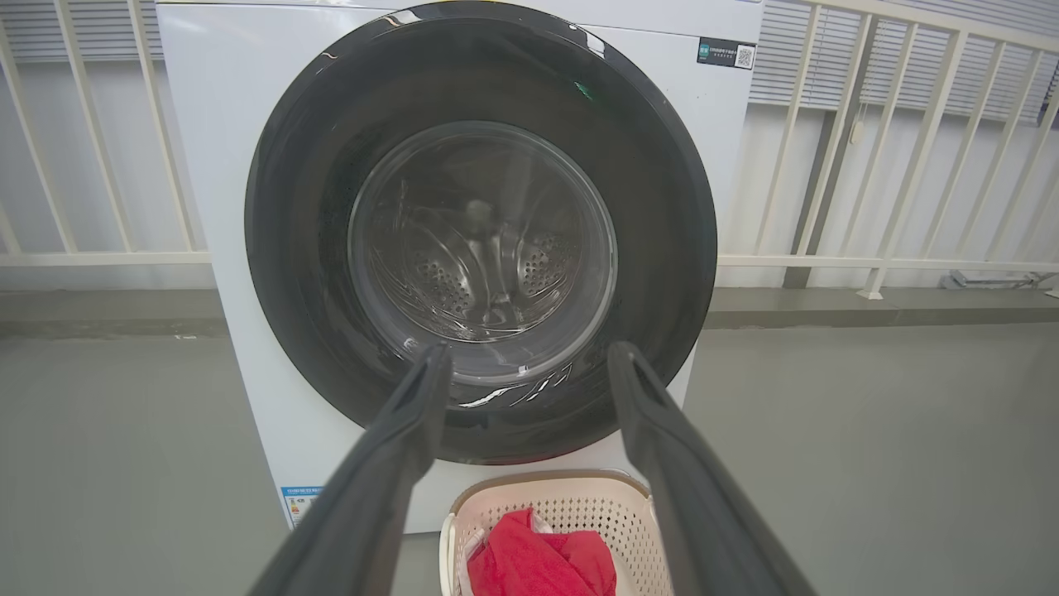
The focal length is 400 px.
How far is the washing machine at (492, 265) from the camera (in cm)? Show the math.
Real span: about 56.2 cm
Endpoints: (213, 265), (715, 265)
Apparent span = 715 - 213 = 502 px
Distance from the camera = focal length * real span / apparent span = 400 * 56.2 / 502 = 44.8 cm
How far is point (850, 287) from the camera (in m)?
1.653
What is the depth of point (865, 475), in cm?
89.5
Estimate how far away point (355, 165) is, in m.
0.407
